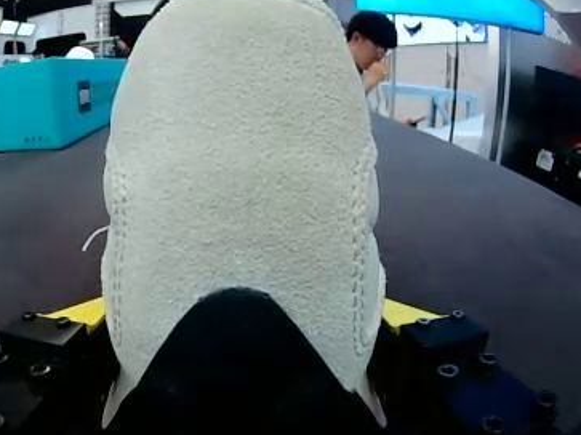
The surface at (474, 261) has a depth from the camera of 20 cm.
In this photo, of the surface at (424, 195) and the surface at (360, 231), the more distant one is the surface at (424, 195).
The surface at (95, 205) appears at a camera distance of 25 cm.
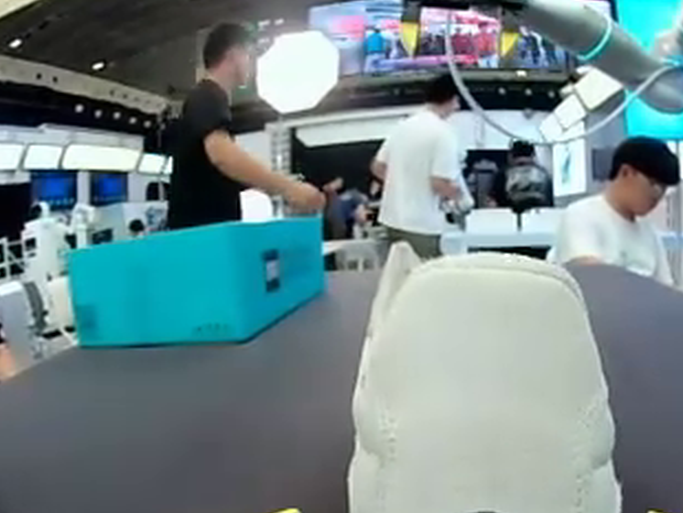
The surface at (316, 14) has a depth from the camera of 552 cm.
In this photo, of the surface at (664, 439) and the surface at (393, 86), the more distant one is the surface at (393, 86).
The surface at (155, 86) appears at a camera distance of 595 cm.
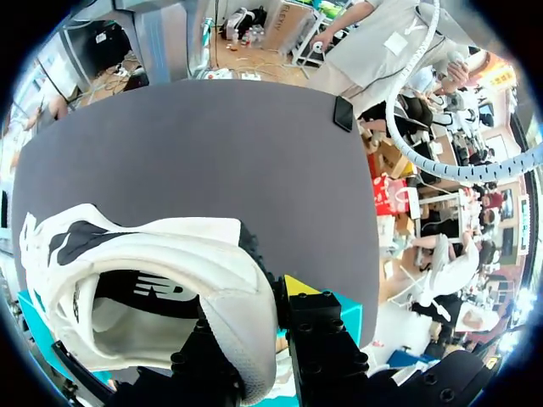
The surface at (125, 170) has a depth from the camera of 33 cm.
In this photo, of the surface at (404, 207) and the surface at (187, 67), the more distant one is the surface at (404, 207).
The surface at (403, 254) appears at a camera distance of 161 cm.
